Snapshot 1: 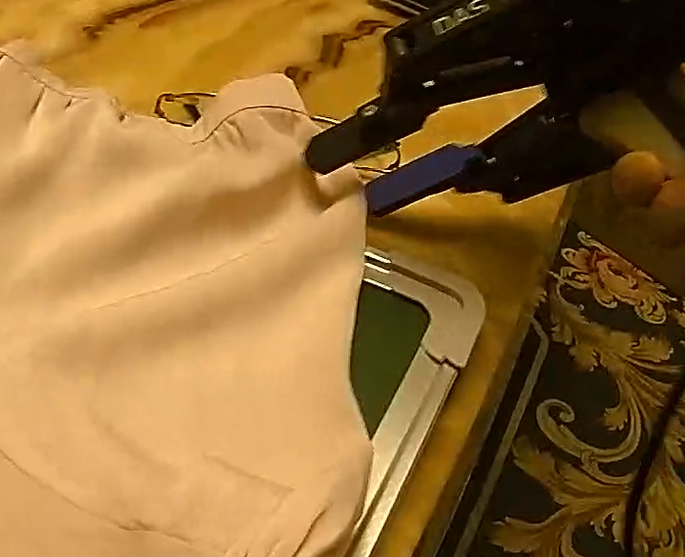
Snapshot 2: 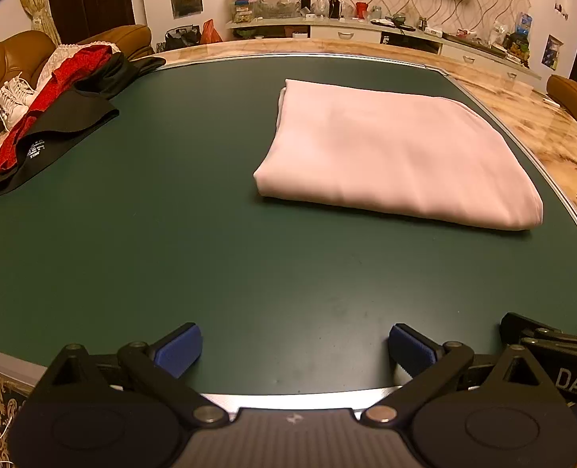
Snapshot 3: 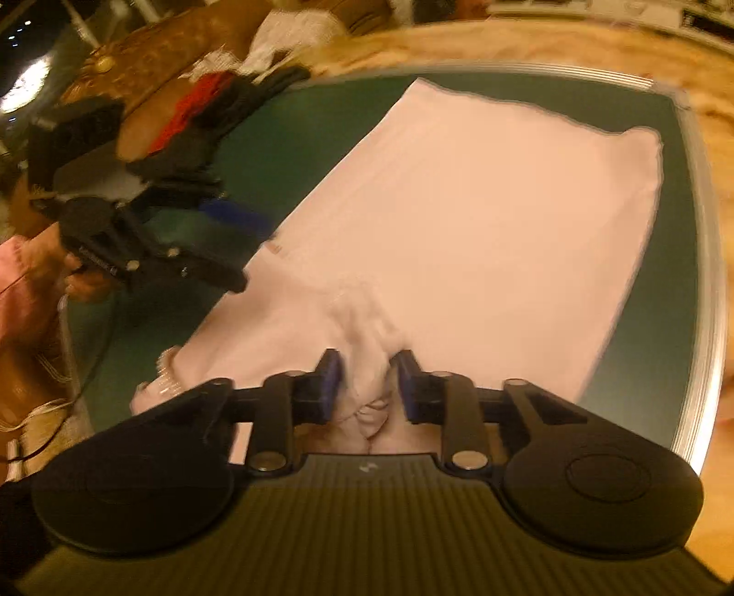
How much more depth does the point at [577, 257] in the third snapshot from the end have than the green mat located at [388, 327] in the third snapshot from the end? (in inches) roughly 34.9 inches
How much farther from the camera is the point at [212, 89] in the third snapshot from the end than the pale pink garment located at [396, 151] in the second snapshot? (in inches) 7.7 inches
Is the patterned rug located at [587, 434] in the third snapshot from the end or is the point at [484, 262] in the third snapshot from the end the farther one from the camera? the patterned rug located at [587, 434] in the third snapshot from the end
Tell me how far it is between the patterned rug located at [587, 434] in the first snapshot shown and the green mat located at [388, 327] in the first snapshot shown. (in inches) roughly 28.0 inches
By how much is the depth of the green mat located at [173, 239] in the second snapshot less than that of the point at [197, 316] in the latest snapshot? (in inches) 2.0 inches
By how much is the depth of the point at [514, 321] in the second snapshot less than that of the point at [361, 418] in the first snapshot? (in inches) 4.5 inches
